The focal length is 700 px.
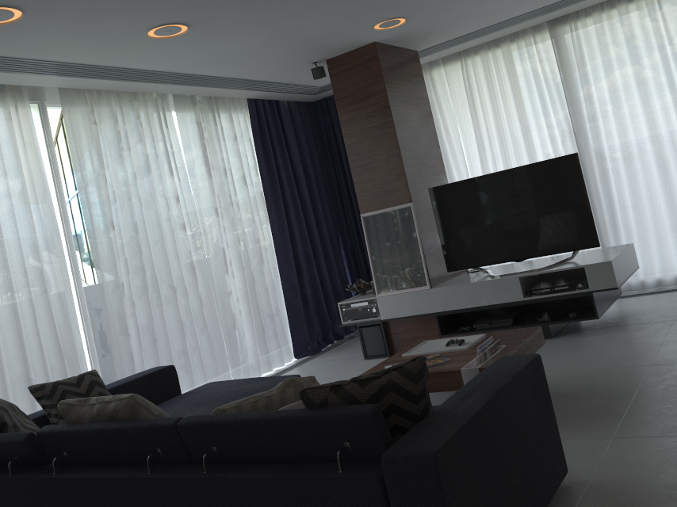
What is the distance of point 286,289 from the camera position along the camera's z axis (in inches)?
268

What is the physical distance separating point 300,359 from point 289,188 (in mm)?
1682

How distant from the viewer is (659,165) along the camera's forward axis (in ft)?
19.3

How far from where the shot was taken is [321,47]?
5402mm

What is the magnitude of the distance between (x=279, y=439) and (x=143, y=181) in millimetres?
3719

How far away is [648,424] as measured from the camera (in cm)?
312

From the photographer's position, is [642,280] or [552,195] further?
[642,280]

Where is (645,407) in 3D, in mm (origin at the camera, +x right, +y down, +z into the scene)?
(1443, 720, 3331)

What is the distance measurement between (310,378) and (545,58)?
15.8 ft

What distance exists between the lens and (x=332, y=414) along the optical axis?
85.3 inches

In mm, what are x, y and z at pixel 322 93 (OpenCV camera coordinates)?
(-173, -1683, 7271)

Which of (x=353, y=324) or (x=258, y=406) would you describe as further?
(x=353, y=324)

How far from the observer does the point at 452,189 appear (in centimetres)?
556

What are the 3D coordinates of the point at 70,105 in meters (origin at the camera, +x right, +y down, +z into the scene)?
(-1.95, -1.08, 5.09)

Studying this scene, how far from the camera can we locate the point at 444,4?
194 inches

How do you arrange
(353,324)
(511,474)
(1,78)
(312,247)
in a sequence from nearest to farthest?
(511,474) → (1,78) → (353,324) → (312,247)

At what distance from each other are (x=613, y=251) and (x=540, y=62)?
2.04 metres

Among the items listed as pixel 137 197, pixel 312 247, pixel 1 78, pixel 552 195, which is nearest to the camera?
pixel 1 78

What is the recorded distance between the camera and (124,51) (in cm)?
446

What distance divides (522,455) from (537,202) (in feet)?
10.2

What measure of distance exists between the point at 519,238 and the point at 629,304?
120 centimetres

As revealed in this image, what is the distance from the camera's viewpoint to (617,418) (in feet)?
10.8

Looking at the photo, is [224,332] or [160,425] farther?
[224,332]
